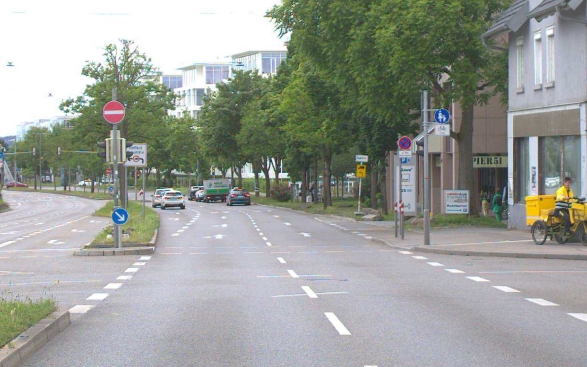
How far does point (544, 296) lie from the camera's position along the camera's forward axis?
23.6m

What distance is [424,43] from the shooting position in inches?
2243

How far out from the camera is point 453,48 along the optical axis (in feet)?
209

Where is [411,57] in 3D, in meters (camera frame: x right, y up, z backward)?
(4.11, 4.33, -56.43)

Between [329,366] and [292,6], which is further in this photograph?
[292,6]

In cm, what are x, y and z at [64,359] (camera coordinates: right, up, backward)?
(-204, -155, -1440)

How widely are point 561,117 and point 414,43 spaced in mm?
10697

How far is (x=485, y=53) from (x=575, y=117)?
15.1 m

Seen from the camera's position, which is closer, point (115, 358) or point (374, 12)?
point (115, 358)

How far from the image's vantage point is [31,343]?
14419mm

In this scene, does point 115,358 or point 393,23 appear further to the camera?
point 393,23

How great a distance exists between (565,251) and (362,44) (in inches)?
997

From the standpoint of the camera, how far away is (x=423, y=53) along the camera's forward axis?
187ft

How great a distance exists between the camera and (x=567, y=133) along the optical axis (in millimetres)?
46012

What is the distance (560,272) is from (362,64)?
2993 cm

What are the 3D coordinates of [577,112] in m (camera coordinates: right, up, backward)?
(7.79, 1.93, -44.61)

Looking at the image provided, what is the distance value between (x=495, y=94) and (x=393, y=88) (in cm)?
374

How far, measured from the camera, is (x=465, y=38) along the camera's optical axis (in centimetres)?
5635

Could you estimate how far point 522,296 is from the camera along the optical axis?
2370cm

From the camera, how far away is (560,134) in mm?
46868

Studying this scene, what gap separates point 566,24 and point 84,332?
3115cm
